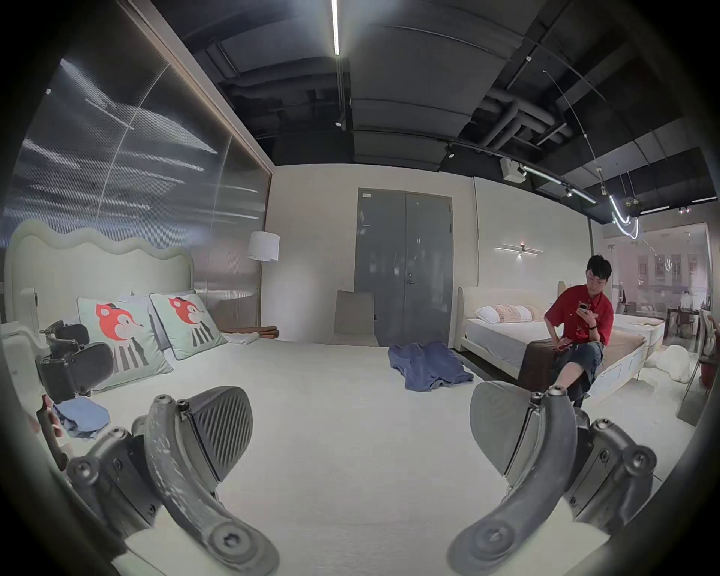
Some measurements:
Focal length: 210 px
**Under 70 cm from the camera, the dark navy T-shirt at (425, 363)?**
no

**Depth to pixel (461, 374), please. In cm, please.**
roughly 81.6 cm

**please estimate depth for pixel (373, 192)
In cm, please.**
roughly 295.1 cm

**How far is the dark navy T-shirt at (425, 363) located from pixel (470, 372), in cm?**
roughly 22.7 cm

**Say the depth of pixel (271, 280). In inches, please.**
roughly 114.0 in

